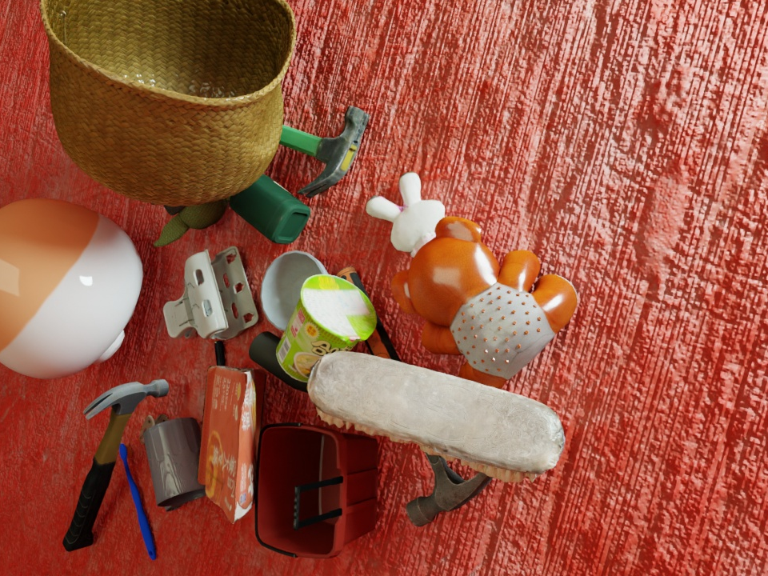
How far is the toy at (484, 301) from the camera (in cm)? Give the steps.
Edge pixels: (416, 252), (540, 351)
Physical span ~ 17.4 cm
Span in pixels = sqrt((540 - 416)**2 + (351 - 252)**2) = 159 px
Focal length ~ 730 px
Distance from the camera = focal length * physical span / span in pixels = 730 * 17.4 / 159 = 79.9 cm
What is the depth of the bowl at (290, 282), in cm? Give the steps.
Edge pixels: (312, 255), (265, 316)
Physical span ~ 10.2 cm
Span in pixels = sqrt((312 - 265)**2 + (316 - 255)**2) = 77 px
Distance from the camera = focal length * physical span / span in pixels = 730 * 10.2 / 77 = 96.7 cm
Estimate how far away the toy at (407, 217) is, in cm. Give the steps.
Edge pixels: (370, 198), (415, 255)
Physical span ~ 8.6 cm
Span in pixels = sqrt((415 - 370)**2 + (255 - 198)**2) = 73 px
Distance from the camera = focal length * physical span / span in pixels = 730 * 8.6 / 73 = 86.0 cm
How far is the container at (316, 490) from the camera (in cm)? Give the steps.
Edge pixels: (315, 426), (315, 558)
Physical span ~ 14.9 cm
Span in pixels = 558 - 426 = 132 px
Distance from the camera = focal length * physical span / span in pixels = 730 * 14.9 / 132 = 82.4 cm
